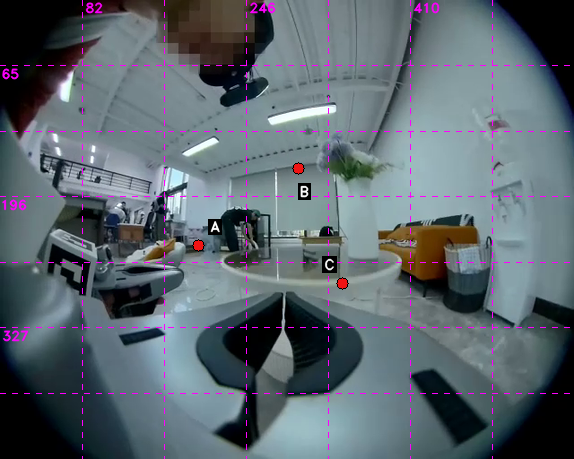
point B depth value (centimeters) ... 360
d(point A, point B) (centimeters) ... 382
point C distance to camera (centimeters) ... 19
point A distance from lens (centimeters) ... 384
